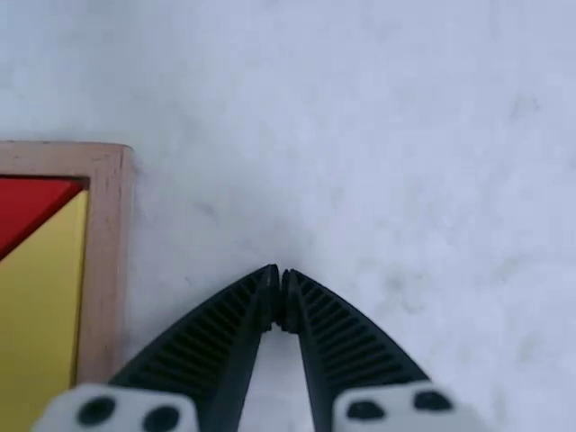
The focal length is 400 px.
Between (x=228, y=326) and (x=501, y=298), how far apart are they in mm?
82

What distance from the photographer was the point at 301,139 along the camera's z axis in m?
0.126

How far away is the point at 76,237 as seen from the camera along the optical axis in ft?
0.380

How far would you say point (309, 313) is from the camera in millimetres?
104

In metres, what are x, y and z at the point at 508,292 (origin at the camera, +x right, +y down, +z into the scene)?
(0.064, 0.023, 0.124)

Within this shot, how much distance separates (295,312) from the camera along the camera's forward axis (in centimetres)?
11.1

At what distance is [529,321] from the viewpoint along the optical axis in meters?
0.124

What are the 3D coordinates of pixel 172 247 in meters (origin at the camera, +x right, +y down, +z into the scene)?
(-0.038, 0.009, 0.123)

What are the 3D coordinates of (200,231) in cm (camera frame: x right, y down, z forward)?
(-3.0, 0.5, 12.4)

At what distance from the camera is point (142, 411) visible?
0.073 meters

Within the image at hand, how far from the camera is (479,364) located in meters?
0.123

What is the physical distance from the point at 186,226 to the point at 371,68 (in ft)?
0.247

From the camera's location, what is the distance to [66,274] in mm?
115

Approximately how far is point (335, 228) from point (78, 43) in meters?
0.098

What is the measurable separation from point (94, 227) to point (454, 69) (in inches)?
4.65

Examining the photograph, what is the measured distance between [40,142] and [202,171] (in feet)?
0.152

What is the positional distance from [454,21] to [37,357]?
16.0 cm

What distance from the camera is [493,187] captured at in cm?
12.6
